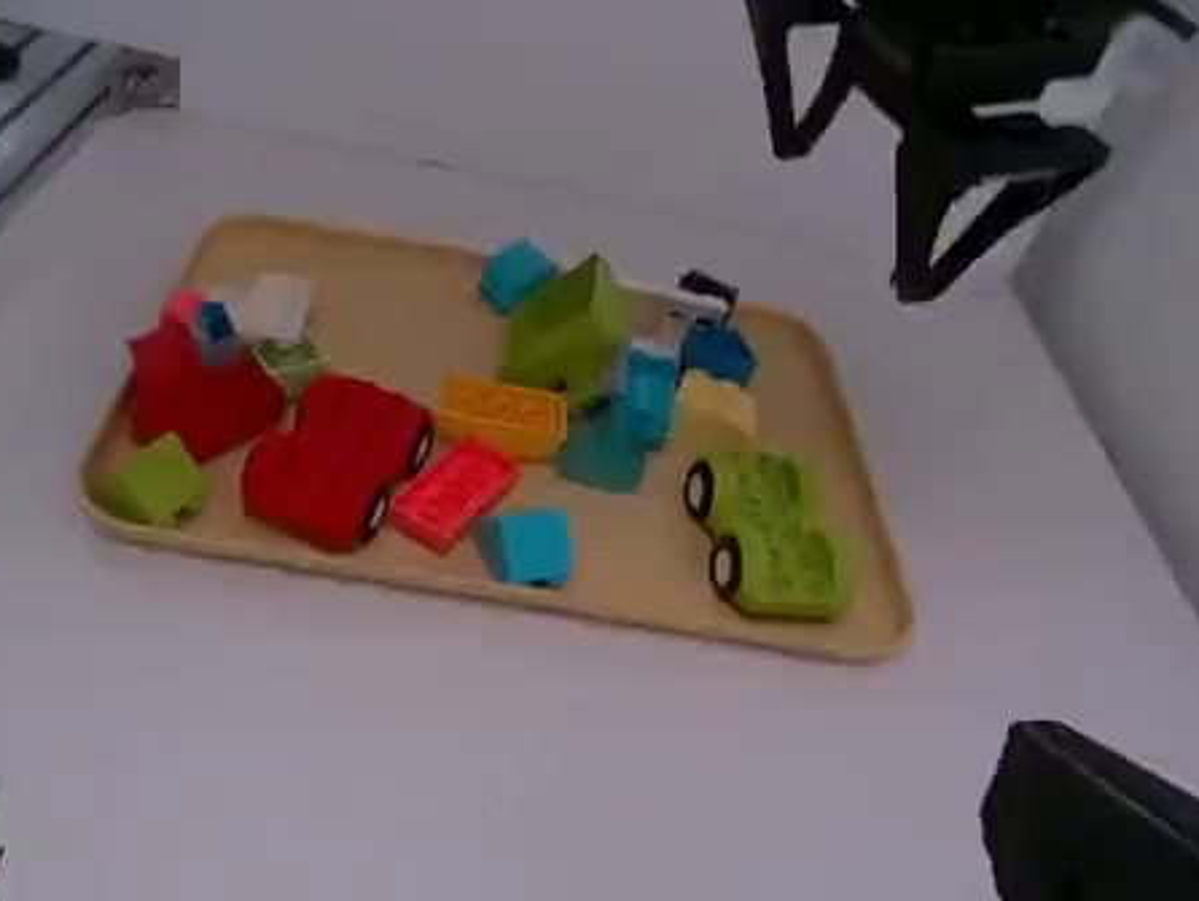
- Please tell me the depth of the blue block near (525, 547) as seen from the camera. Reply in plain English.
- 0.451 metres.
- Is the breadth of the blue block near (525, 547) smaller than 0.07 metres?
- Yes
- So how far is the blue block near (525, 547) from the car near (323, 474)? Reply in plain English.
- I'd say 0.092 metres.
- Which is closest to the camera between the car near (323, 474) and the tray? Reply in plain English.
- The car is nearer.
- Now find how far the pale yellow block near (716, 412) is from the tray near (401, 318). Reply in plain English.
- Looks like 0.182 metres.
